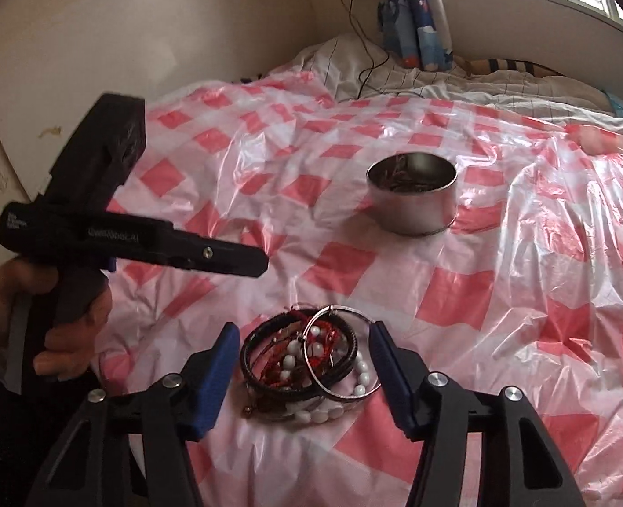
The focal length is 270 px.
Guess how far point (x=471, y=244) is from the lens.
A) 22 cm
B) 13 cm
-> A
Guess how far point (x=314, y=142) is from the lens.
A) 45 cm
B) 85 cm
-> A
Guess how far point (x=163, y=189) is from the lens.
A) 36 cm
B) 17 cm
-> A
